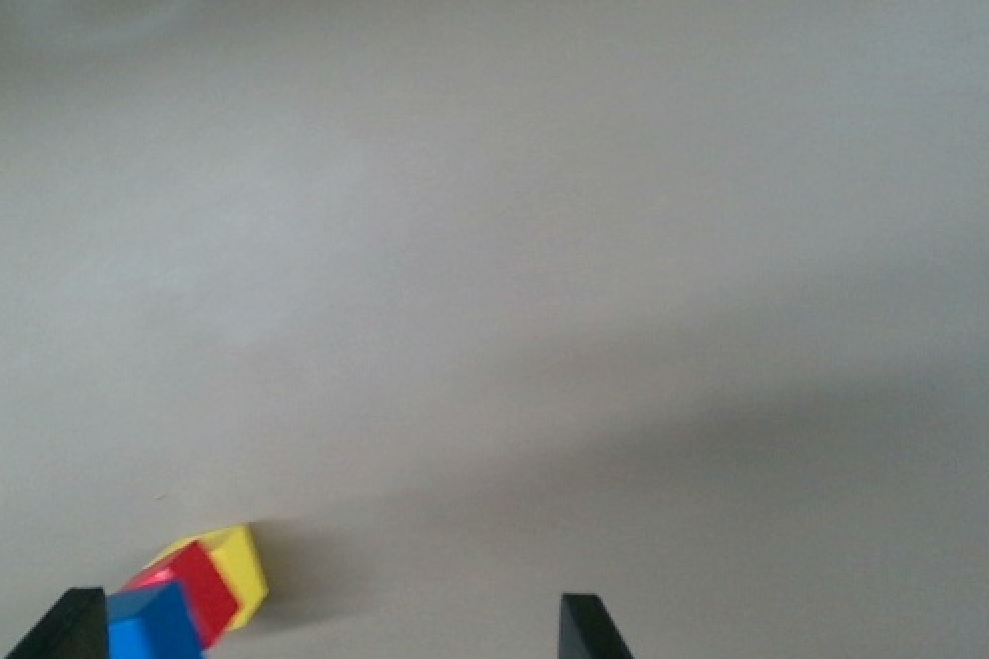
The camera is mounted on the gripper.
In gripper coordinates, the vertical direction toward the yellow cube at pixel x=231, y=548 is down.
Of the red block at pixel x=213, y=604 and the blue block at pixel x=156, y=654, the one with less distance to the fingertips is the blue block.
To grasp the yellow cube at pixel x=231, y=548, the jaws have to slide left.
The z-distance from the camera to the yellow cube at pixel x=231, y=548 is 47.7 centimetres.
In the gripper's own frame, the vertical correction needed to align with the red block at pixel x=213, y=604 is 12.1 centimetres down.
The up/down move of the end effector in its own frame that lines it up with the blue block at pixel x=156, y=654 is 11.2 centimetres down.
